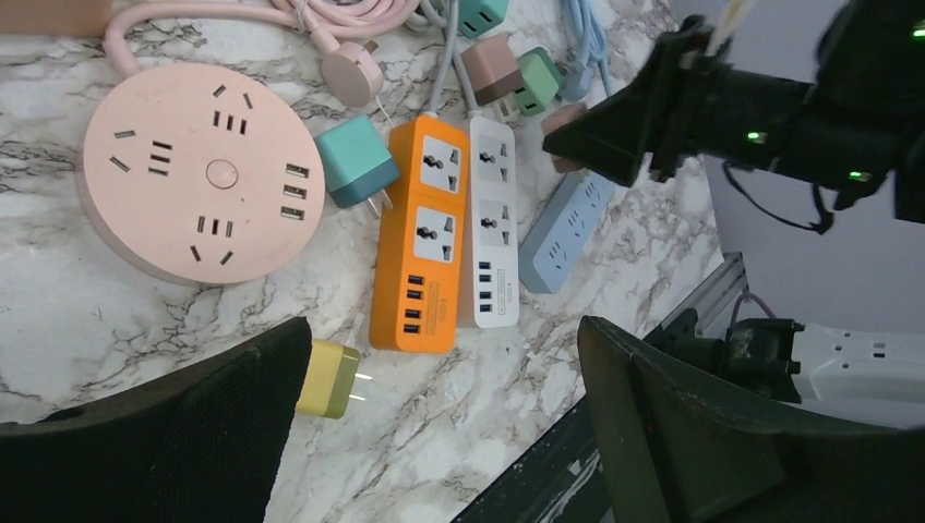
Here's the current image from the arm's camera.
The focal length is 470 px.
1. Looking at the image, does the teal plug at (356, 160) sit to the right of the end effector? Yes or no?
no
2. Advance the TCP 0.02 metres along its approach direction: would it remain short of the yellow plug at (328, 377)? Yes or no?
yes
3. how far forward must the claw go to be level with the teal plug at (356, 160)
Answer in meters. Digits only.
0.151
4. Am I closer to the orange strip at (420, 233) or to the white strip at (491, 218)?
orange strip
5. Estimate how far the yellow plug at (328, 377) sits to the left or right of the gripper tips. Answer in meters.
left: 0.070
